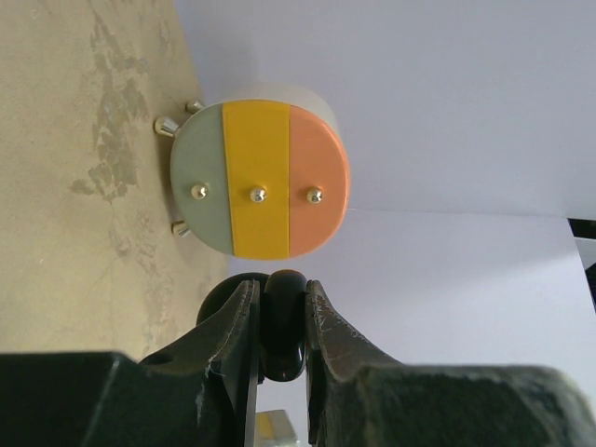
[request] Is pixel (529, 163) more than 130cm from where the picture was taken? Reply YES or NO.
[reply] NO
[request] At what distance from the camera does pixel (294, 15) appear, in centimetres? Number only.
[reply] 53.8
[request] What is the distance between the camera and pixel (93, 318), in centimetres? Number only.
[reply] 35.0
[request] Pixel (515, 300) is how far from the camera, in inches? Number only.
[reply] 35.2
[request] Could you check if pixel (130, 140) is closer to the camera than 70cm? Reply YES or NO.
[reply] YES
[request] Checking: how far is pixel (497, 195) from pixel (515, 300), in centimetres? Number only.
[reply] 26.7
